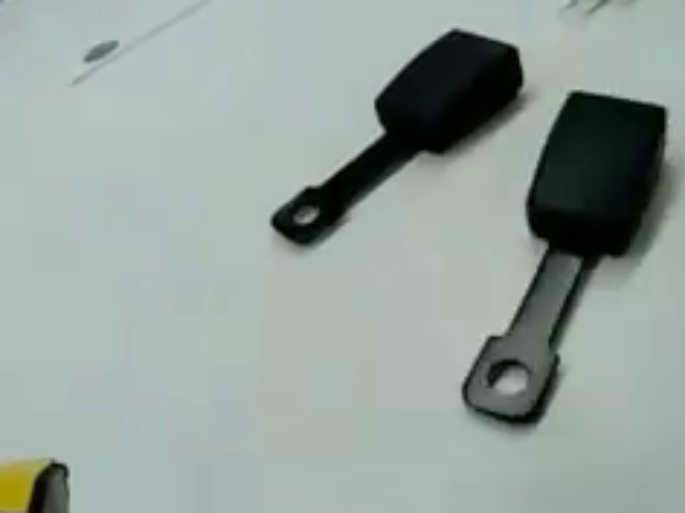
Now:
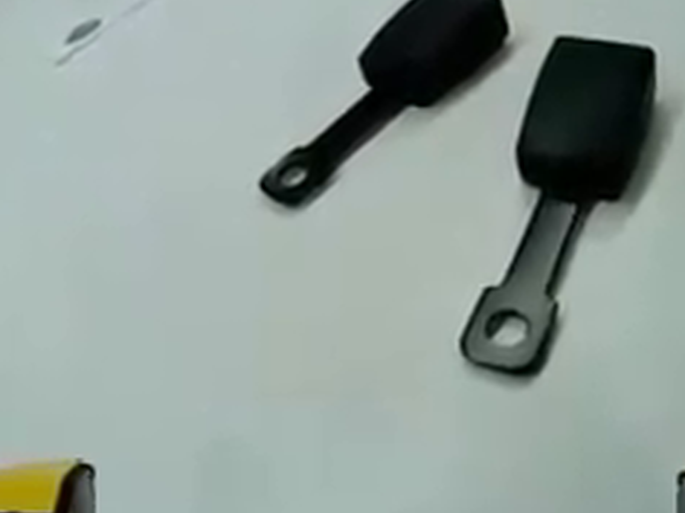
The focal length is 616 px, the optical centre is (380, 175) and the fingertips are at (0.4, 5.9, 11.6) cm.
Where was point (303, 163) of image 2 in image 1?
[315, 203]
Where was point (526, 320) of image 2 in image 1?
[528, 370]
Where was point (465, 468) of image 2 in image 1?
[462, 510]
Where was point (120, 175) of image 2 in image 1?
[130, 201]
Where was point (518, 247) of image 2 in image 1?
[523, 298]
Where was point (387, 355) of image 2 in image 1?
[389, 397]
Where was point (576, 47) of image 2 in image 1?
[589, 103]
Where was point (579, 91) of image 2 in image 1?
[591, 147]
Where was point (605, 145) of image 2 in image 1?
[613, 202]
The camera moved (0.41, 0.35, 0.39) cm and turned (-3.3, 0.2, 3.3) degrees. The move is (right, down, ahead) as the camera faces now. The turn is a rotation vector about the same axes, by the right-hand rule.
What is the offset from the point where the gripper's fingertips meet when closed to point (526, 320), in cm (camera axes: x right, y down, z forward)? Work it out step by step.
Same point in image 1: (528, 370)
Lens distortion: too large to triangulate
Depth ≈ 20.4 cm
Right of the camera ≈ 5.0 cm
Down from the camera ≈ 5.0 cm
From the fingertips = (right, down, depth) - fingertips = (5.0, 5.0, 20.4) - (0.4, 5.9, 11.6) = (4.6, -0.9, 8.8) cm
Between the fingers? no
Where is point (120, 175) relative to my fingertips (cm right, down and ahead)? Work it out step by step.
Same point in image 1: (130, 201)
Lens distortion: too large to triangulate
Depth ≈ 32.4 cm
Right of the camera ≈ -14.6 cm
Down from the camera ≈ 0.0 cm
From the fingertips = (right, down, depth) - fingertips = (-14.6, 0.0, 32.4) - (0.4, 5.9, 11.6) = (-15.0, -5.9, 20.8) cm
Between the fingers? no
